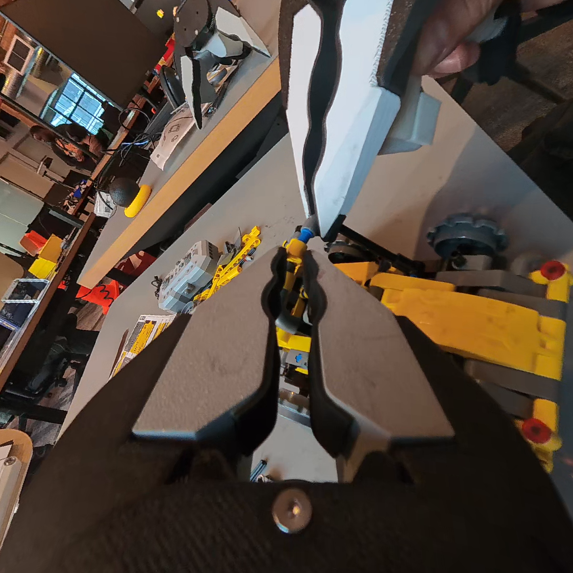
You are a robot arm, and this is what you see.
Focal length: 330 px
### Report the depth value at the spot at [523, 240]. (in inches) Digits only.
6.8

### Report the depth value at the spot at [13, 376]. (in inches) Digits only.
60.5

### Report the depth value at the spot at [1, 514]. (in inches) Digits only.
15.1

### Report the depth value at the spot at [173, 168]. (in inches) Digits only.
21.8

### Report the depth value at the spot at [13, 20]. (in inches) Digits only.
32.2

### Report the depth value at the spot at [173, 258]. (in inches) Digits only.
23.6

